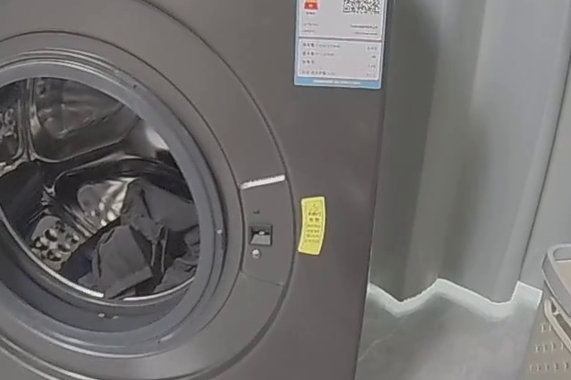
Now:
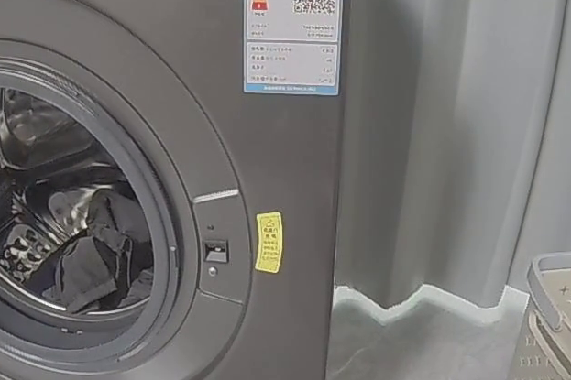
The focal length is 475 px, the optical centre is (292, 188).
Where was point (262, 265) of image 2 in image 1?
[304, 247]
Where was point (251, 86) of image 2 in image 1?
[301, 79]
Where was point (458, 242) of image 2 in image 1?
[472, 237]
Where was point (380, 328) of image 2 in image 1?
[395, 320]
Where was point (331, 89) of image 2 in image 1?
[374, 83]
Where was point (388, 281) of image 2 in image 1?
[402, 274]
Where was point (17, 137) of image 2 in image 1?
[48, 131]
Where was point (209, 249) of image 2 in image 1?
[254, 232]
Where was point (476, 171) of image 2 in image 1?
[489, 169]
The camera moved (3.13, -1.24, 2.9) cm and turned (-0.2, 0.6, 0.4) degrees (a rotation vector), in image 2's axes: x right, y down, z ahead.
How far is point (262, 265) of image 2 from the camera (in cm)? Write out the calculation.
In image 1: (304, 247)
Lens distortion: small
Without the rotation = (304, 247) rotated by (0.2, -0.6, -0.4) degrees = (299, 245)
Disparity in x = 299 - 262 = 37 px
Pixels from centre = 299 - 292 = 7 px
Depth = (focal length · move right - pixels from centre · move ahead) / disparity = (475 · 3.13 - 7 · 2.9) / 37 = (1486.75 - 20.3) / 37 = 1466.45 / 37 = 39.6 cm
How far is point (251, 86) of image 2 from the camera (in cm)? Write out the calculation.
In image 1: (301, 79)
Lens distortion: small
Without the rotation = (301, 79) rotated by (0.2, -0.6, -0.4) degrees = (295, 77)
Disparity in x = 295 - 251 = 44 px
Pixels from centre = 295 - 292 = 3 px
Depth = (focal length · move right - pixels from centre · move ahead) / disparity = (475 · 3.13 - 3 · 2.9) / 44 = (1486.75 - 8.7) / 44 = 1478.05 / 44 = 33.6 cm
